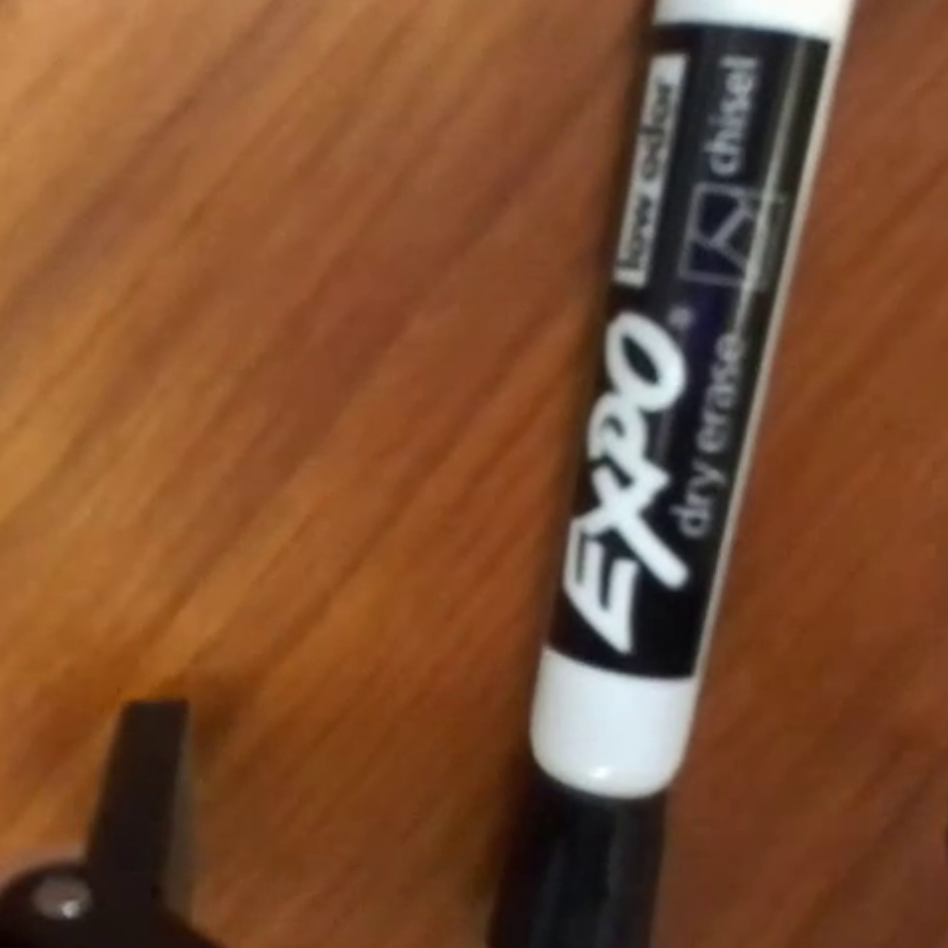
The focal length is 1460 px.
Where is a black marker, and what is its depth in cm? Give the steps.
Position in the image: (710, 316)
Endpoints: (586, 410), (753, 446)
Apparent size = sqrt((753 - 586)^2 + (446 - 410)^2) = 171 px
Physical size: about 1.7 cm
Depth = focal length * physical size / apparent size = 1460 * 1.7 / 171 = 14.5 cm
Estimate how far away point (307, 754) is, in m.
0.162
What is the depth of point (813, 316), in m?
0.152
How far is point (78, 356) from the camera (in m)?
0.148
